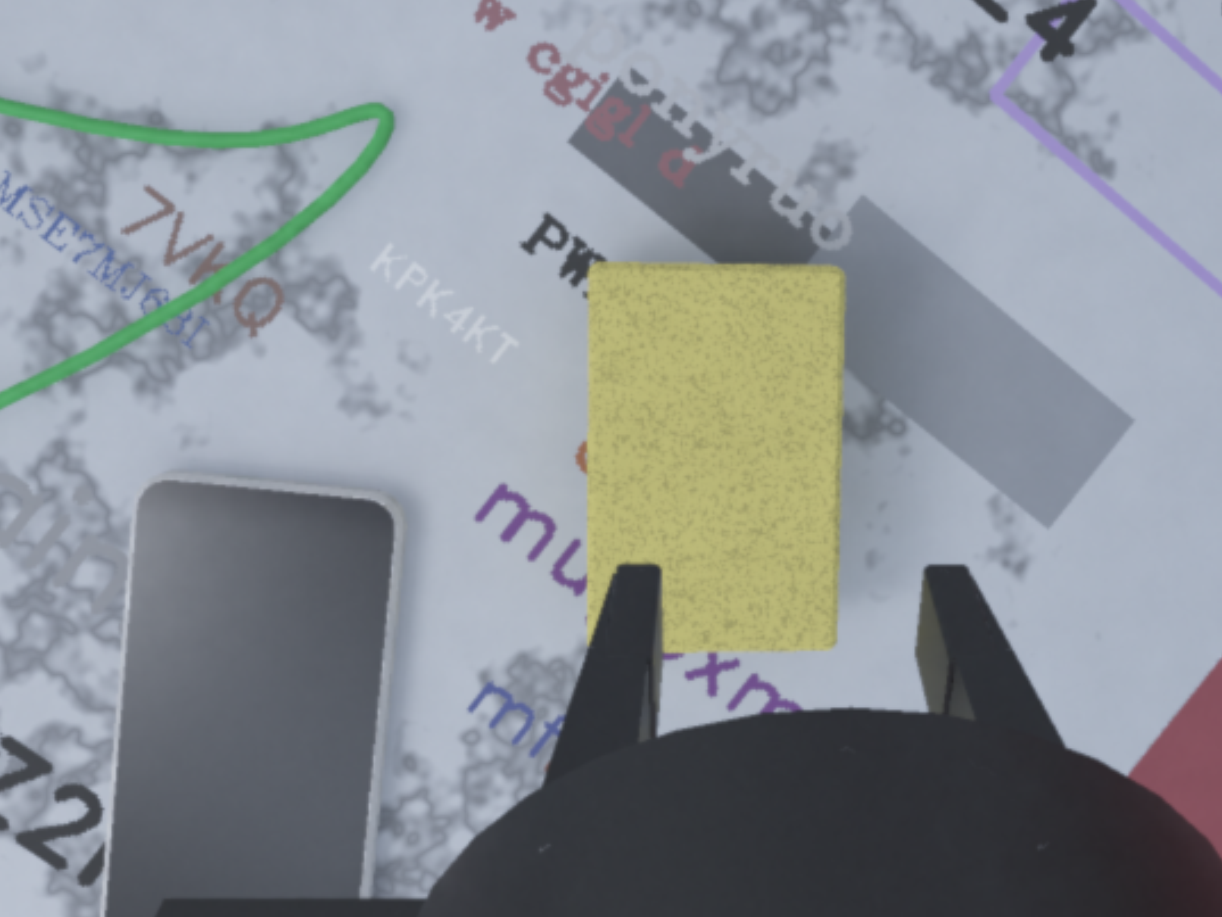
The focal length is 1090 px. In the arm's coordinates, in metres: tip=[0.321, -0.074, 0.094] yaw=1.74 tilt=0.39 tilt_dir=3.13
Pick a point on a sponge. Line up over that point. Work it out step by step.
Sponge: at (717, 447)
Going straight down, the gripper lands at: (722, 472)
Gap right in the picture ≈ -0.002 m
Gap up in the picture ≈ 0.007 m
Picture right, in the arm's axes = (cos(yaw), sin(yaw)) = (cos(1.74), sin(1.74)) = (-0.168, 0.986)
Picture up, in the arm's axes = (-sin(yaw), cos(yaw)) = (-0.986, -0.168)
Move = gap right × picture right + gap up × picture up = -0.002 × (-0.168, 0.986) + 0.007 × (-0.986, -0.168) = (-0.007, -0.003) m
Target = tip + move = (0.321, -0.074) + (-0.007, -0.003) = (0.314, -0.077) m
Length of the move = √((-0.007)² + (-0.003)²) = 0.008 m
Lined up before the move (within 0.02 m)? 0.008 < 0.02, so yes
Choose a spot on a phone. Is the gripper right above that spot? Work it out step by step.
Phone: at (249, 699)
Going straight down, the gripper lands at: (722, 472)
Gap right in the picture ≈ -0.135 m
Gap up in the picture ≈ -0.070 m
Picture right, in the arm's axes = (cos(yaw), sin(yaw)) = (cos(1.74), sin(1.74)) = (-0.168, 0.986)
Picture up, in the arm's axes = (-sin(yaw), cos(yaw)) = (-0.986, -0.168)
Move = gap right × picture right + gap up × picture up = -0.135 × (-0.168, 0.986) + (-0.070) × (-0.986, -0.168) = (0.092, -0.121) m
Target = tip + move = (0.321, -0.074) + (0.092, -0.121) = (0.413, -0.195) m
Length of the move = √(0.092² + (-0.121)²) = 0.152 m
Lined up (within 0.02 m)? 0.152 ≥ 0.02, so no
